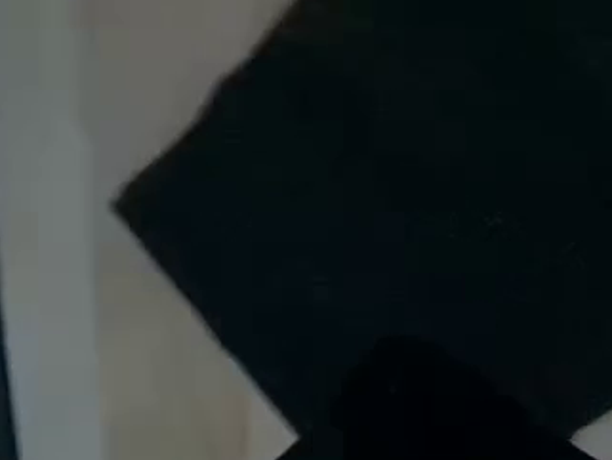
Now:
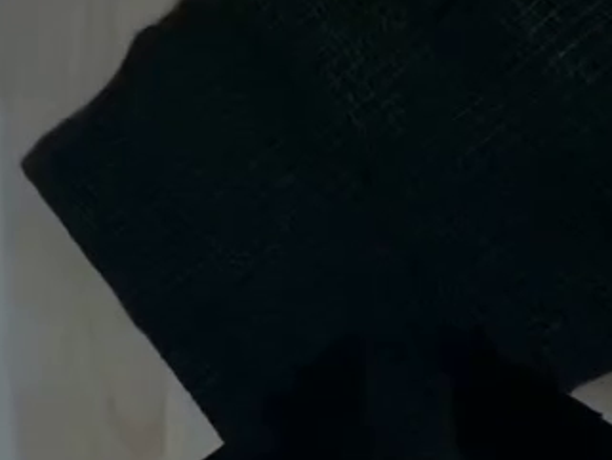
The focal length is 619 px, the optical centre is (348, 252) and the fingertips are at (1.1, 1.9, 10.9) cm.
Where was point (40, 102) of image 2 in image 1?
[124, 146]
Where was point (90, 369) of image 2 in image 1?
[175, 387]
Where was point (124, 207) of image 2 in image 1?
[212, 239]
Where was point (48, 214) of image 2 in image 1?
[138, 248]
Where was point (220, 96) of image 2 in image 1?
[303, 132]
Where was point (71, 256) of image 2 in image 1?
[160, 285]
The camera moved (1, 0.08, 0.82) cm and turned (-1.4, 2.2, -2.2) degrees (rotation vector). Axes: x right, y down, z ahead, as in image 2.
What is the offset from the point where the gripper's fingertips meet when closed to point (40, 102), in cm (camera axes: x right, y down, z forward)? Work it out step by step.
Match in image 1: (124, 146)
Lens distortion: small
Corrected for the turn = (124, 146) rotated by (1.4, -2.2, 2.2) degrees = (100, 120)
Disparity in x = 100 - 40 = 60 px
Pixels from centre = 100 - 348 = -248 px
Depth = (focal length × move right - pixels from centre × move ahead) / disparity = (619 × 1 - (-248) × 0.82) / 60 = (619 - (-203.36)) / 60 = 822.36 / 60 = 13.7 cm
Right of the camera = (x - centre x) × depth / focal length = (40 - 348) × 13.7 / 619 = -6.8 cm
Down from the camera = (y - centre y) × depth / focal length = (102 - 252) × 13.7 / 619 = -3.3 cm
Offset = (right, down, depth) - fingertips = (-6.8, -3.3, 13.7) - (1.1, 1.9, 10.9) = (-7.9, -5.2, 2.8) cm
If I closed now, would that point be between the fingertips? no
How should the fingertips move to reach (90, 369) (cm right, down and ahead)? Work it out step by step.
Match in image 1: (175, 387)
Lens distortion: small
Corrected for the turn = (175, 387) rotated by (1.4, -2.2, 2.2) degrees = (145, 365)
Disparity in x = 145 - 90 = 55 px
Pixels from centre = 145 - 348 = -203 px
Depth = (focal length × move right - pixels from centre × move ahead) / disparity = (619 × 1 - (-203) × 0.82) / 55 = (619 - (-166.46)) / 55 = 785.46 / 55 = 14.3 cm
Right of the camera = (x - centre x) × depth / focal length = (90 - 348) × 14.3 / 619 = -6.0 cm
Down from the camera = (y - centre y) × depth / focal length = (369 - 252) × 14.3 / 619 = 2.7 cm
Offset = (right, down, depth) - fingertips = (-6.0, 2.7, 14.3) - (1.1, 1.9, 10.9) = (-7.1, 0.8, 3.4) cm
If I closed now, would that point be between the fingertips? no
